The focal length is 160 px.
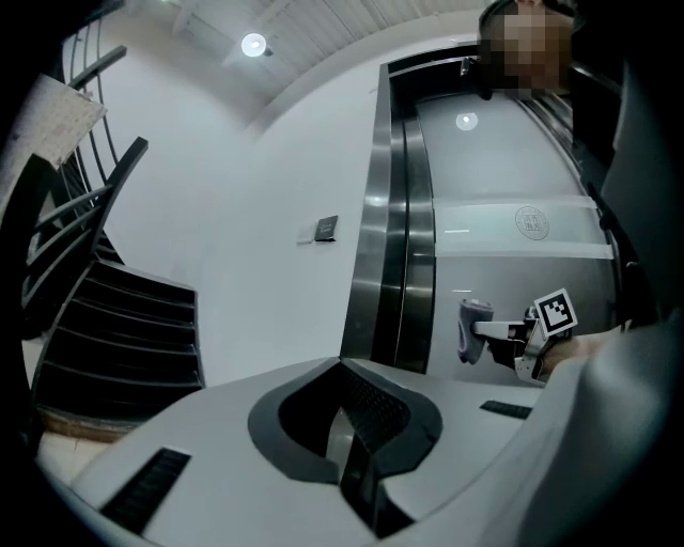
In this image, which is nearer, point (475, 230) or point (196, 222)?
point (475, 230)

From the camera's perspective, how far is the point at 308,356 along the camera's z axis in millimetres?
432

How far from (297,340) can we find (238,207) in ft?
4.281

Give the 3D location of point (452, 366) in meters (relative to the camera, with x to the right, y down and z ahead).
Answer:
(0.317, 0.280, 0.361)

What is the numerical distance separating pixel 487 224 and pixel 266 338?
87.9 cm

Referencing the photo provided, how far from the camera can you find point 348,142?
646 millimetres

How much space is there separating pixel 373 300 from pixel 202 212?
2848 mm

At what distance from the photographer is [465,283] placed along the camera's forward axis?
0.413 m

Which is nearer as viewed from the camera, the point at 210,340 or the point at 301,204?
the point at 301,204

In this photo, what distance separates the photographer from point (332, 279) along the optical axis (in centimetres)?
46.3

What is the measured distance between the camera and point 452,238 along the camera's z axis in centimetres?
46.9

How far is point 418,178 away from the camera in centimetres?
58.5

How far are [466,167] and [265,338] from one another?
104.9 cm

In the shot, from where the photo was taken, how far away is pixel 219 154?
2132 mm

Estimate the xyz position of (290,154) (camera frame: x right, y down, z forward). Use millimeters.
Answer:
(-365, -827, 1001)

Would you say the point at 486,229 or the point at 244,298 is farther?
the point at 244,298

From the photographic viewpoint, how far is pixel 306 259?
556 mm
